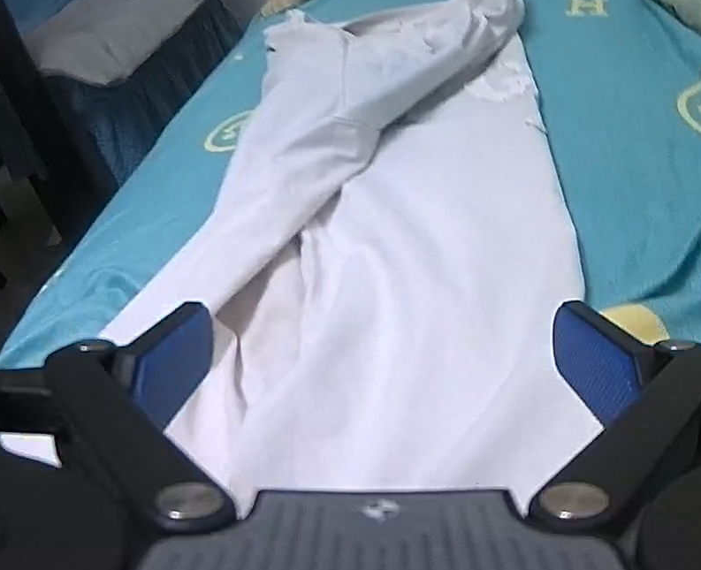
Of pixel [430, 228] and pixel [651, 319], the one in front from the camera's view is pixel [651, 319].
The camera sees the grey seat cushion at [126, 33] at a depth of 95.0 cm.
Between pixel [598, 7] and pixel [172, 370], the one lying at greater depth is pixel [598, 7].
Pixel [47, 86] appears at a camera distance of 90.5 cm.
Pixel [555, 216] lies at roughly 33.8 cm from the camera.
